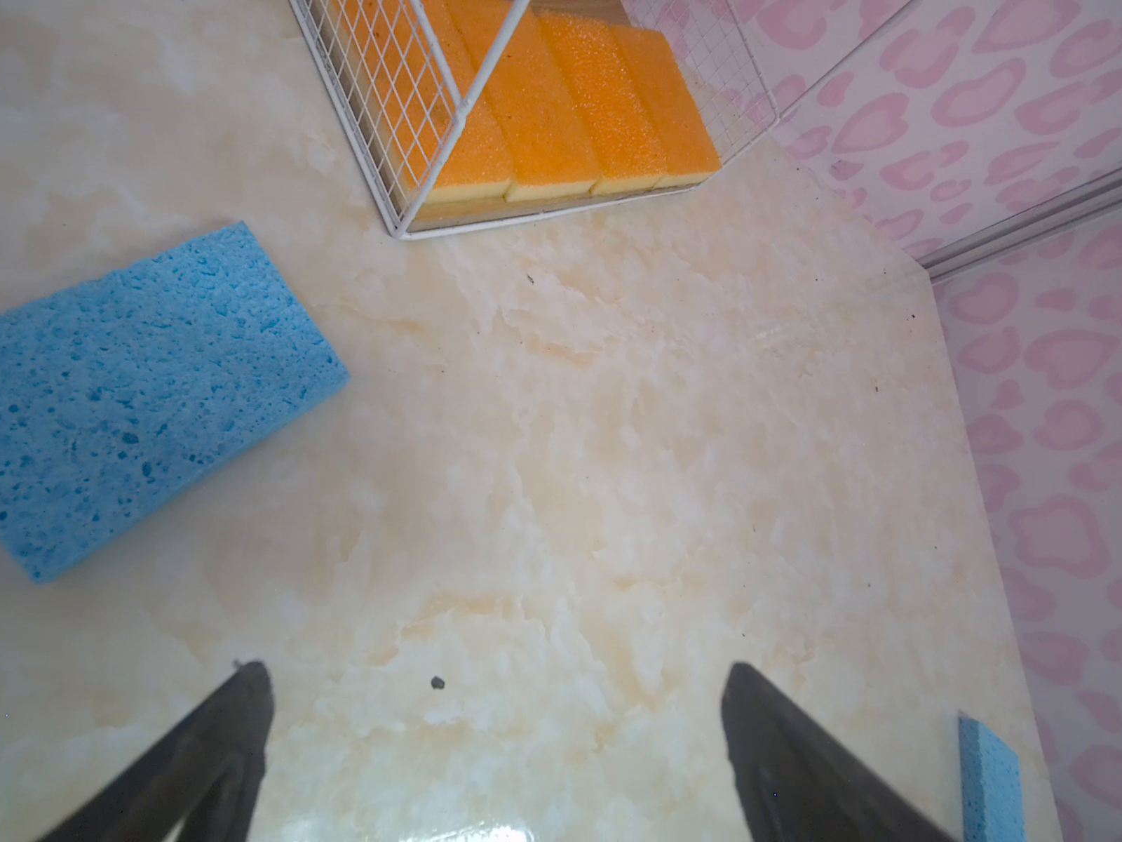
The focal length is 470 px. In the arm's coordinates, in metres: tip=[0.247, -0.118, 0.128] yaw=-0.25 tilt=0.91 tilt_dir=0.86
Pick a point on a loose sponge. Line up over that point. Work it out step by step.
Loose sponge: at (105, 394)
Going straight down, the gripper lands at: (340, 640)
Gap right in the picture ≈ -0.090 m
Gap up in the picture ≈ 0.079 m
Picture right, in the arm's axes = (cos(yaw), sin(yaw)) = (cos(-0.25), sin(-0.25)) = (0.969, -0.247)
Picture up, in the arm's axes = (-sin(yaw), cos(yaw)) = (0.247, 0.969)
Move = gap right · picture right + gap up · picture up = -0.090 · (0.969, -0.247) + 0.079 · (0.247, 0.969) = (-0.068, 0.099) m
Target = tip + move = (0.247, -0.118) + (-0.068, 0.099) = (0.179, -0.019) m
Length of the move = √((-0.068)² + 0.099²) = 0.120 m
Lined up already (within 0.02 m)? 0.120 ≥ 0.02, so no
